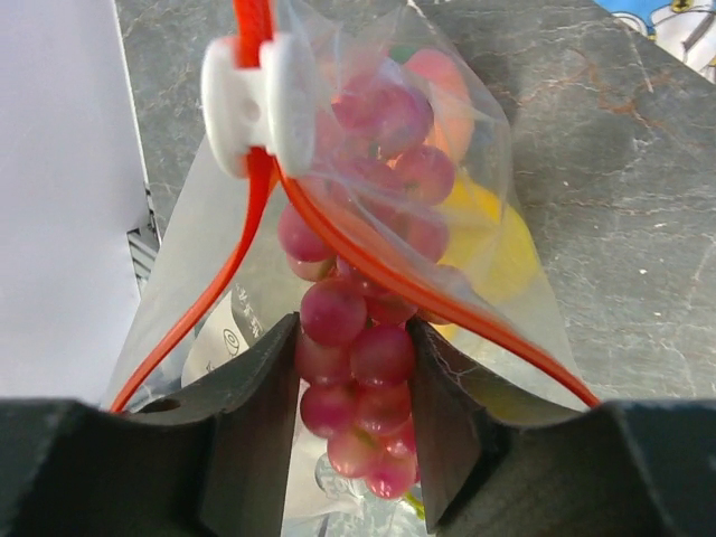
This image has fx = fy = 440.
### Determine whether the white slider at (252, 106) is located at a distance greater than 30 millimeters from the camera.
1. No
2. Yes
2. Yes

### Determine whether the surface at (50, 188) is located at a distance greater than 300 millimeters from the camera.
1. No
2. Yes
2. Yes

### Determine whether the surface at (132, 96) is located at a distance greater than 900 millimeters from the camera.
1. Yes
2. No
2. No

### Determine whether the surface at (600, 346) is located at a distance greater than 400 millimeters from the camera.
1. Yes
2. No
2. No

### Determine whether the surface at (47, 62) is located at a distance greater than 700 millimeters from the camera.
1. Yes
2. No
2. No

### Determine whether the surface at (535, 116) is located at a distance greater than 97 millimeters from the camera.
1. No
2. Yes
2. Yes

